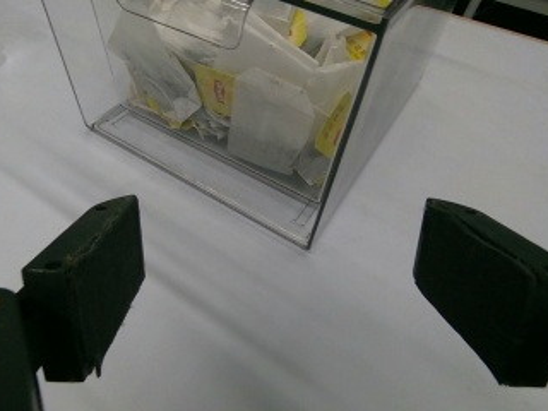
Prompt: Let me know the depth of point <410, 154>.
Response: 9.3 inches.

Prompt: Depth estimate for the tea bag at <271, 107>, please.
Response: 6.7 inches.

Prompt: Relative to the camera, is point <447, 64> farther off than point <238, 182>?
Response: Yes.

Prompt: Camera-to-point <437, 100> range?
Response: 10.9 inches.

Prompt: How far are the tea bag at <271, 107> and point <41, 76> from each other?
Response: 7.5 inches.

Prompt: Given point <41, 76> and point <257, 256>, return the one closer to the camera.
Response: Point <257, 256>.

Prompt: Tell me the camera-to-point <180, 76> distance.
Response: 7.3 inches.

